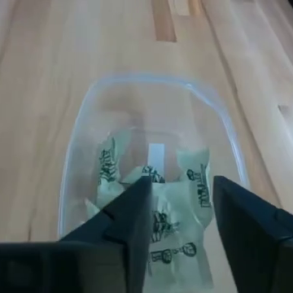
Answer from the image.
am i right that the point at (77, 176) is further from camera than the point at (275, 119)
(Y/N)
N
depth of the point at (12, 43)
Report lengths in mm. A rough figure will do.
246 millimeters
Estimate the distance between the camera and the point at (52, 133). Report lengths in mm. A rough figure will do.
200 millimeters
